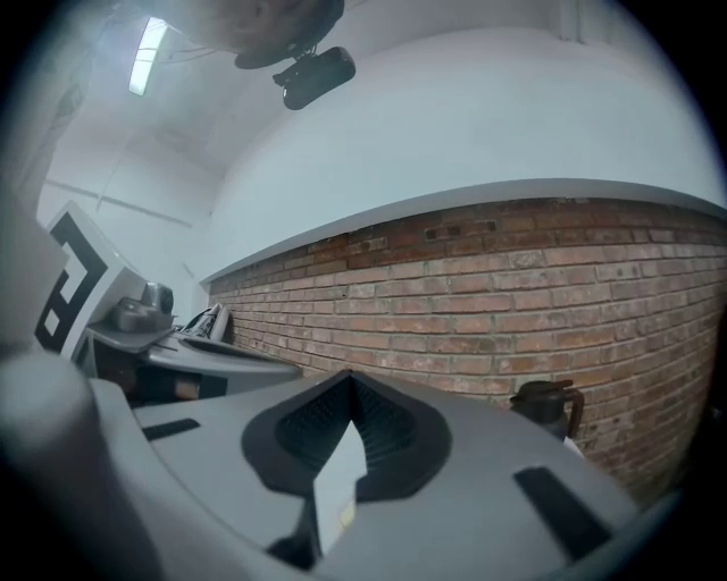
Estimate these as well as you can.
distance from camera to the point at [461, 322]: 439 millimetres
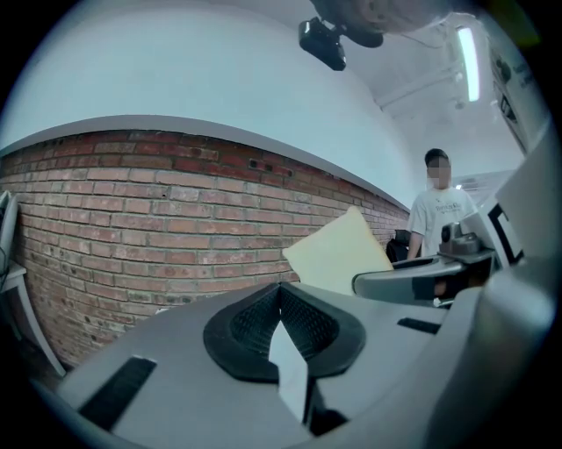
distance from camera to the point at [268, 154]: 577 millimetres
